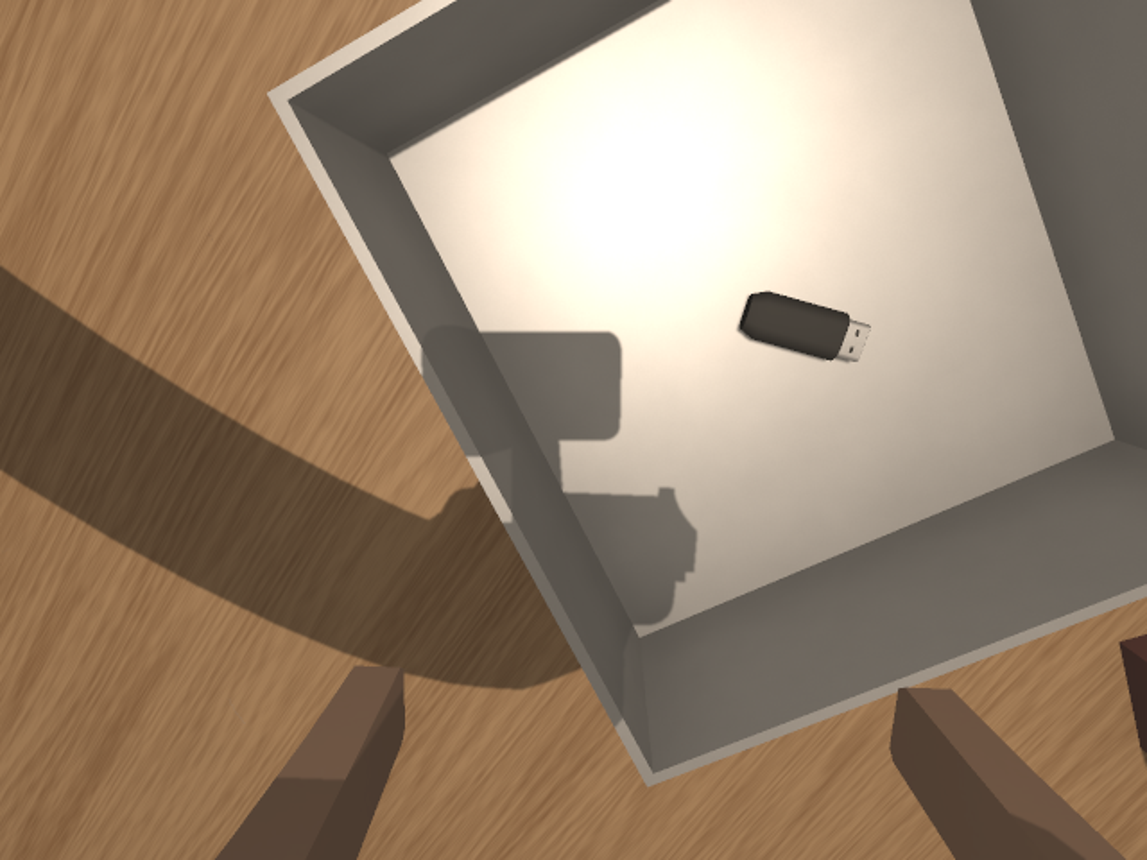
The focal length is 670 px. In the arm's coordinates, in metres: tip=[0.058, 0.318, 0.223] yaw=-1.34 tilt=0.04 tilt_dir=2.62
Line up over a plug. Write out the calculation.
Plug: pixel (803, 326)
Spot straight below the gripper: (615, 395)
Gap right in the picture ~ 0.073 m
Gap up in the picture ~ 0.033 m
Picture right, in the arm's axes = (cos(yaw), sin(yaw)) = (cos(-1.34), sin(-1.34)) = (0.229, -0.973)
Picture up, in the arm's axes = (-sin(yaw), cos(yaw)) = (0.973, 0.229)
Move = gap right * picture right + gap up * picture up = 0.073 * (0.229, -0.973) + 0.033 * (0.973, 0.229) = (0.049, -0.063) m
Goal = tip + move = (0.058, 0.318) + (0.049, -0.063) = (0.107, 0.255) m
Distance to move = sqrt(0.049**2 + (-0.063)**2) = 0.080 m
Lined up before moving (within 0.02 m)? 0.080 >= 0.02, so no
